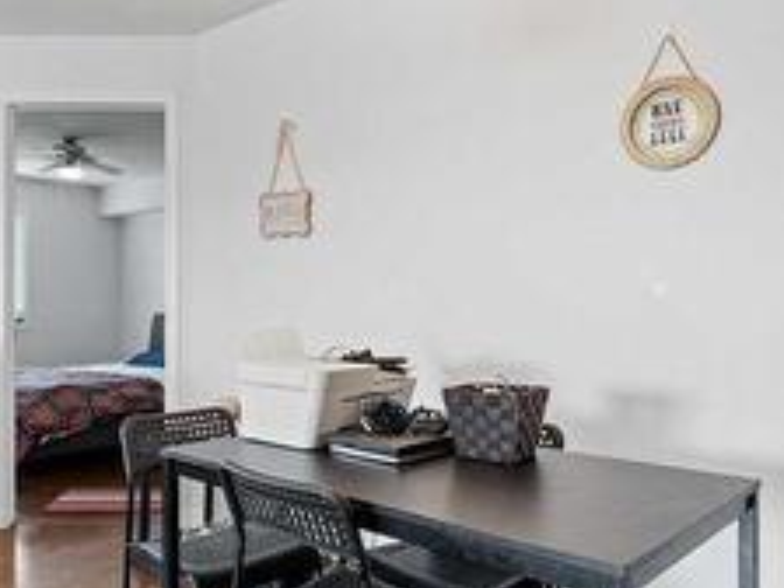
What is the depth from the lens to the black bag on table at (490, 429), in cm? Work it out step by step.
Opposite edges: (444, 413), (547, 413)
True span across the line of sight ≈ 23.4 cm
Apparent span = 547 - 444 = 103 px
Focal length ≈ 790 px
Distance from the camera = focal length × true span / apparent span = 790 × 23.4 / 103 = 179.5 cm
